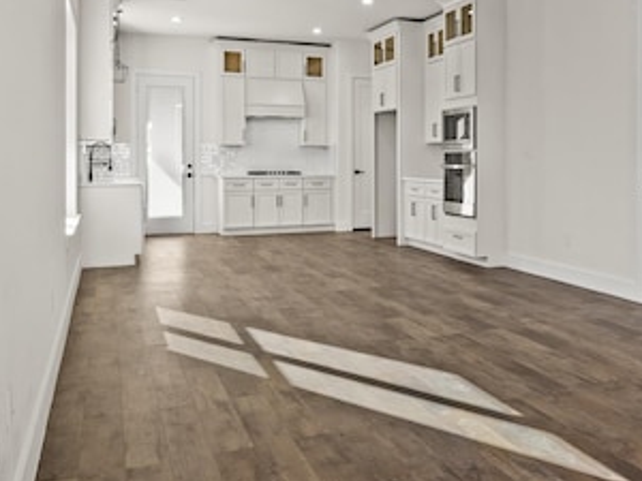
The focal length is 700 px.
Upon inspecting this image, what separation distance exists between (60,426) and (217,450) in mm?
733

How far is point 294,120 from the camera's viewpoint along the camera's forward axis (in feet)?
35.4

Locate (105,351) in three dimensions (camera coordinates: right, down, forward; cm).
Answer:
(-116, 60, 425)

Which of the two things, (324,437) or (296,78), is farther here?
(296,78)

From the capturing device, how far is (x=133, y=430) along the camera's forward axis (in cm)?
306

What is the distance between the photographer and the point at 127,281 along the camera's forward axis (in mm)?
6563

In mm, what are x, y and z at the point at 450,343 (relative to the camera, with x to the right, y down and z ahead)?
(771, 598, 4129)

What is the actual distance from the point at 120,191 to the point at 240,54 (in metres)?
3.72

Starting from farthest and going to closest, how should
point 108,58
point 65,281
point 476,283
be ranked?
point 108,58 > point 476,283 > point 65,281

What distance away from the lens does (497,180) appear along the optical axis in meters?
6.87

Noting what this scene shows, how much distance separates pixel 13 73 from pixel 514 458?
84.5 inches

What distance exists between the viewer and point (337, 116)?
10.4 metres

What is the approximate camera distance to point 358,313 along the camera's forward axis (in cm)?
497

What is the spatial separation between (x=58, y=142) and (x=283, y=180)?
612 cm

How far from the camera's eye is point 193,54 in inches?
407

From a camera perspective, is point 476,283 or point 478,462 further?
point 476,283

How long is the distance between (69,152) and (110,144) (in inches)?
75.4

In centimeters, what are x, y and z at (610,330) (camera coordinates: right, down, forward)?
(184, 58, 429)

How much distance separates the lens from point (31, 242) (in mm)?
2873

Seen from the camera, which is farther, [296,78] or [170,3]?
[296,78]

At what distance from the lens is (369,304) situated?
525 centimetres

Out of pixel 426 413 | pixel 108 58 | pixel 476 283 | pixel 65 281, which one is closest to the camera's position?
pixel 426 413

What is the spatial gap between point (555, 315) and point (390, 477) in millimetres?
2647
